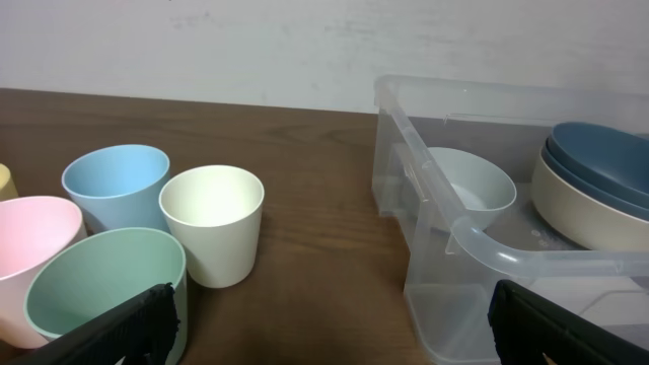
The blue cup seen at (116,177) is to the right of the end effector, true? (yes/no) No.
Determine how far the end effector tips are from the green cup seen at (125,260). Measure in millimeters. Leave out the unit. 186
How distant is the pink cup seen at (42,219) from the gripper fingertips? Measure in millimeters. Leave out the unit. 249
How far in the gripper's pointing direction does the blue cup seen at (116,177) lie beyond the fingertips? Measure in millimeters. Leave out the unit. 196
